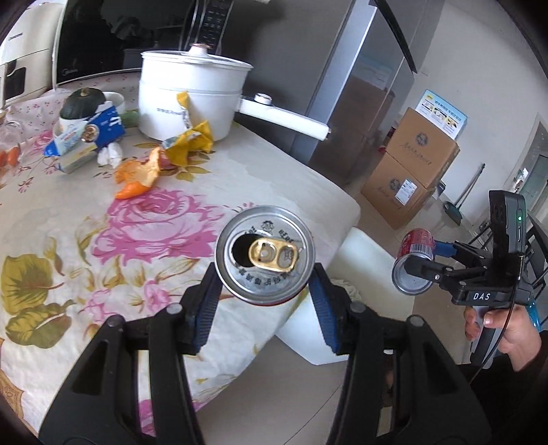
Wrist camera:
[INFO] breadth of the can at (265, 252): 2 in
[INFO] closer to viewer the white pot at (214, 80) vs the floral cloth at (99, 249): The floral cloth
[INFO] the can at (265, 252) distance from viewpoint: 4 in
